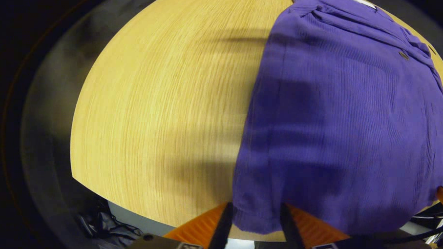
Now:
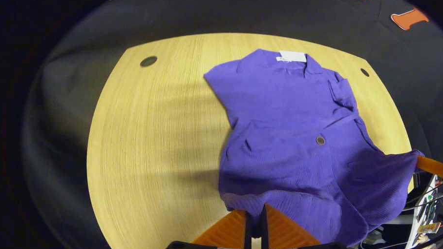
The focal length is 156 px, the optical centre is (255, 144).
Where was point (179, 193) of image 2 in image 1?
[196, 47]
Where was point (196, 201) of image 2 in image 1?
[214, 57]
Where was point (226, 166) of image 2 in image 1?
[282, 25]
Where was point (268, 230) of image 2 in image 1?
on the gripper
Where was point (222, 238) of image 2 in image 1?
on the gripper
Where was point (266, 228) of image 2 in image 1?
on the gripper
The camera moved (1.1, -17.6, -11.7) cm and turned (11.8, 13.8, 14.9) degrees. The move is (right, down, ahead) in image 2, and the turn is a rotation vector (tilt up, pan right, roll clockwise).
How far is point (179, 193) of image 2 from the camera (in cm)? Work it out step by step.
In image 1: (196, 47)
Lens distortion: too large to triangulate
Depth ≈ 25.4 cm
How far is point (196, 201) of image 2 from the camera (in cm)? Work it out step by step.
In image 1: (214, 57)
Lens distortion: too large to triangulate
Depth ≈ 25.5 cm
